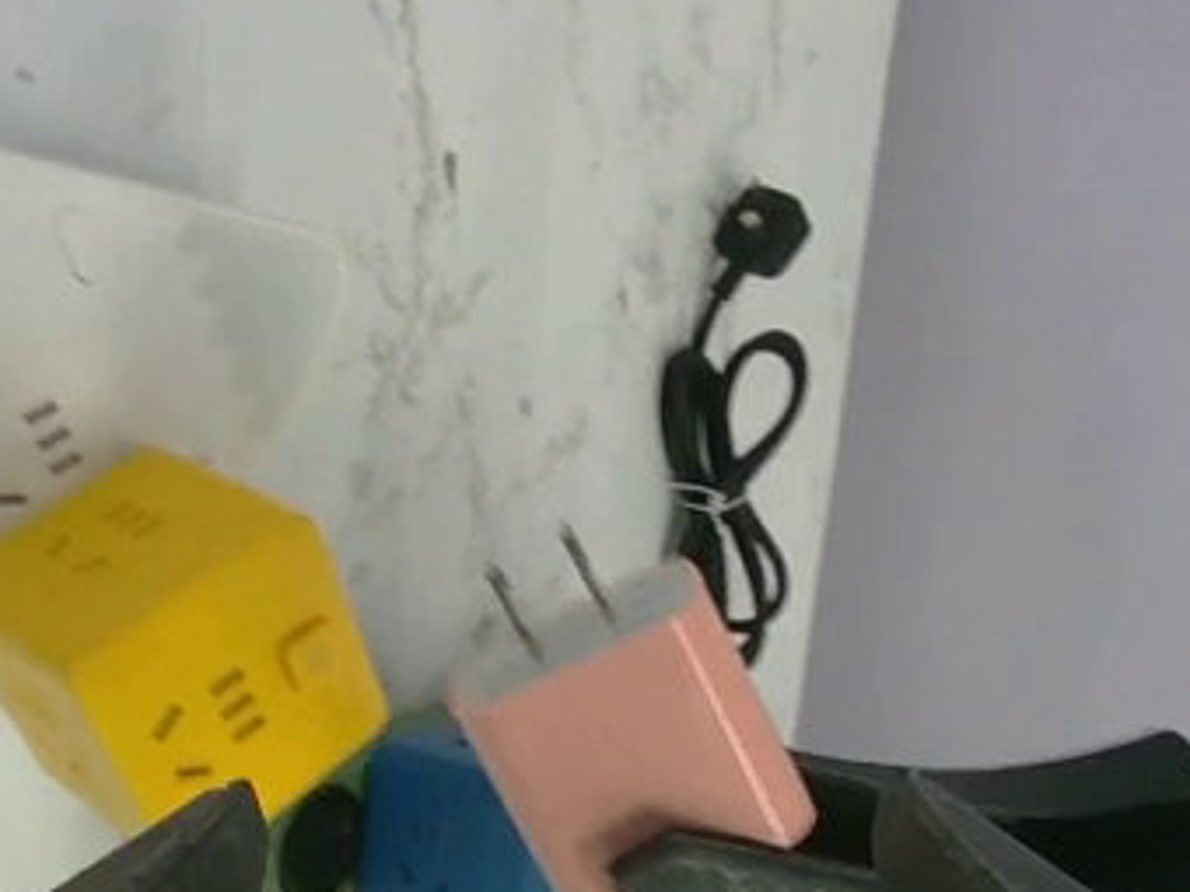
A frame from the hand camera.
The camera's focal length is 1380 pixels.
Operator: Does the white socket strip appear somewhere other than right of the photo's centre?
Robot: yes
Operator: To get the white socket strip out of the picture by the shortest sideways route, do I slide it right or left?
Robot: left
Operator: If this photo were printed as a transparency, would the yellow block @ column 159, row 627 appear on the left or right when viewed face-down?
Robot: right
